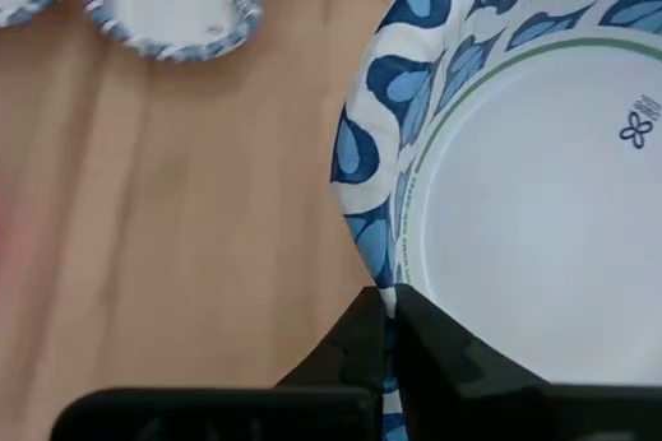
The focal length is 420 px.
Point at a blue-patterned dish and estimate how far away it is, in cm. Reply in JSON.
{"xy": [177, 31], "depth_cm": 46.3}
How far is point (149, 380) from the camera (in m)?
0.351
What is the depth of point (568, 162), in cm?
15.5
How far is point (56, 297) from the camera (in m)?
0.351
